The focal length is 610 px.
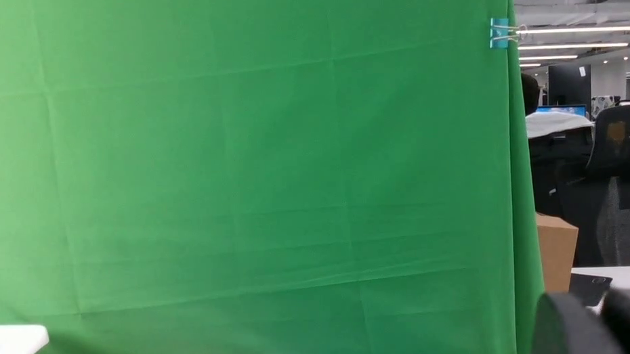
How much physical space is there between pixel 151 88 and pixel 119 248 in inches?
7.33

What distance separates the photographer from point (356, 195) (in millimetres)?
687

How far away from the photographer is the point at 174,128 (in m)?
0.684

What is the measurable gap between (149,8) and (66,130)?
162 mm

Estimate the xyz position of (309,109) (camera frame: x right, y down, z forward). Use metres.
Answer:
(-0.005, -0.074, 0.669)

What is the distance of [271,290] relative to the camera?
2.354 ft

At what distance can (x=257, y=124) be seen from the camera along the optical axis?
26.66 inches

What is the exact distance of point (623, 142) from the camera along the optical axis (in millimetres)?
1477

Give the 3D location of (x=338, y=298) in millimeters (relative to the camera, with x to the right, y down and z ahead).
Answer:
(27, 141, 715)

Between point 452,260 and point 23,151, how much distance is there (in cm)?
49.1

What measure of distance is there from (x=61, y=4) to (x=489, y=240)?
0.527 metres

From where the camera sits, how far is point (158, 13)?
25.93 inches

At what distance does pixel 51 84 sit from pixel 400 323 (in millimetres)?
468

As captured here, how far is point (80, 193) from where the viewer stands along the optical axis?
2.319ft

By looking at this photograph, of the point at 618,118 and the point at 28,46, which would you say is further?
the point at 618,118

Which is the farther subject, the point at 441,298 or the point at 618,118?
the point at 618,118

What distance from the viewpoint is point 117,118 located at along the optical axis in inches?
27.00

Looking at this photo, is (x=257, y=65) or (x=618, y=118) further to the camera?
(x=618, y=118)

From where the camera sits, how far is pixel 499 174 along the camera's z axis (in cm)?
67.5

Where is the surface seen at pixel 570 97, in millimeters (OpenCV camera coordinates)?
(2379, -742, 5585)

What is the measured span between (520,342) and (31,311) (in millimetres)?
574
